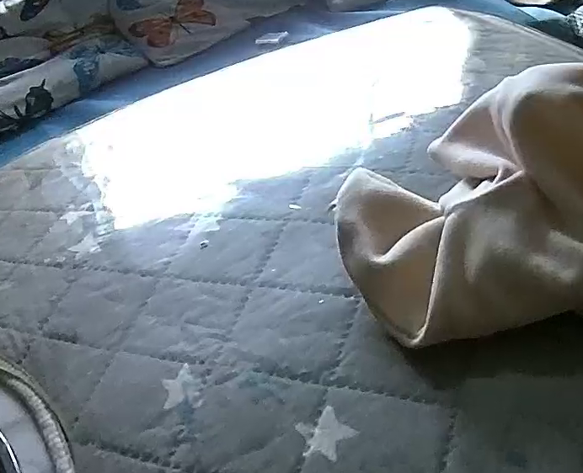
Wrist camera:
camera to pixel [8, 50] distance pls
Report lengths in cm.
Its depth is about 153.9 cm.

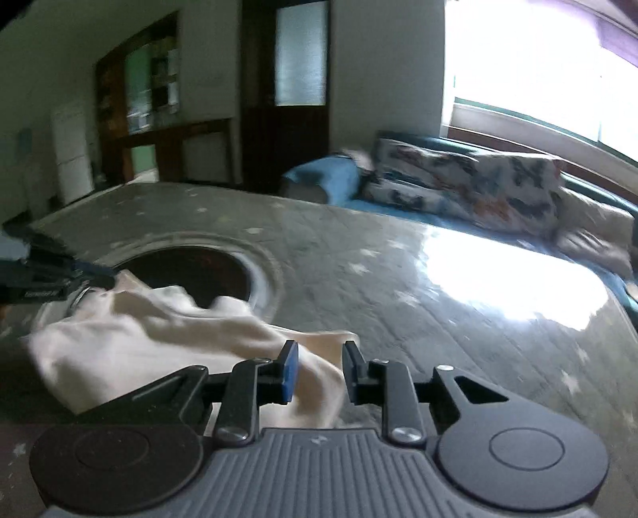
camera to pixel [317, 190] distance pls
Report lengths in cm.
Its depth is about 127.0 cm.

